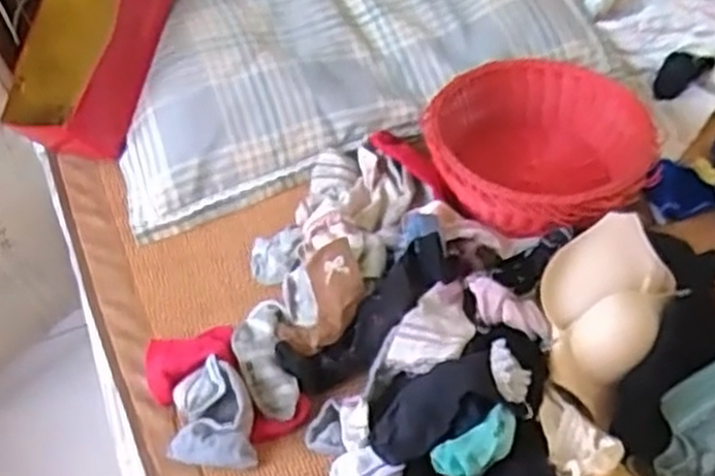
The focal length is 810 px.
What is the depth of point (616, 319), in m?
0.821
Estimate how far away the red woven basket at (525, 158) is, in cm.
102.8
